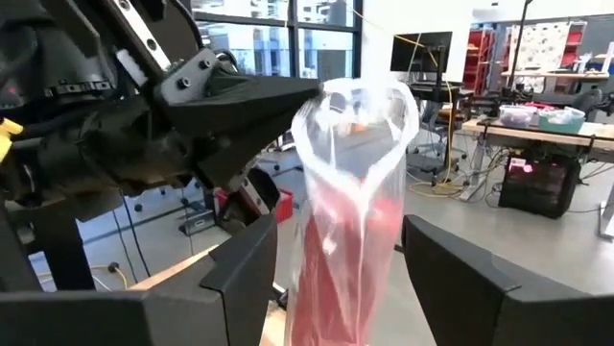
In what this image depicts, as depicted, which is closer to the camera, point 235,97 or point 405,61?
point 235,97

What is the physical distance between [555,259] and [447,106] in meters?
1.745

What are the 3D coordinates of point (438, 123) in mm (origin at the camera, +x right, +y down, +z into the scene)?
(1408, -572, 3462)

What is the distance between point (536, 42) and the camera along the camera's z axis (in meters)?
3.578

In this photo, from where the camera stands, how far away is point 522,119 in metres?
2.454

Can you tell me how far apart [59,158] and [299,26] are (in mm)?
4609

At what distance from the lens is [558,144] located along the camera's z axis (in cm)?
253.8

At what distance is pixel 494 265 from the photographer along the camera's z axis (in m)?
0.068

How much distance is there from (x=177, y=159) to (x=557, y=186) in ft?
10.896

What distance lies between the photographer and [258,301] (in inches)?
3.25

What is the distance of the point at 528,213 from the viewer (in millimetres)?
2887

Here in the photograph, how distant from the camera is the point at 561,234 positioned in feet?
8.364

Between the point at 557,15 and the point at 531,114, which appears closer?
the point at 531,114

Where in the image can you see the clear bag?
[354, 126]

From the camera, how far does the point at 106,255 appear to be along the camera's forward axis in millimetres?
2306

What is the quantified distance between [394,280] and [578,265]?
52.74 inches

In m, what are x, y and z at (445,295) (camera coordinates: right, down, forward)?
(0.033, 0.030, 0.078)

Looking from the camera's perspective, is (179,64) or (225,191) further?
(225,191)
